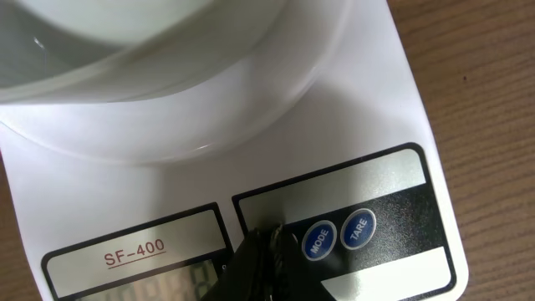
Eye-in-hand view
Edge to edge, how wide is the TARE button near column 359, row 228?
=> 0.6 inches
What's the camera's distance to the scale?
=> 3.7 inches
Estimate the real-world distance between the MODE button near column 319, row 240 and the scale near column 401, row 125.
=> 1.9 inches
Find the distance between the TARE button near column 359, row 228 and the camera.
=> 3.7 inches
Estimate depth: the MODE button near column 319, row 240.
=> 3.8 inches
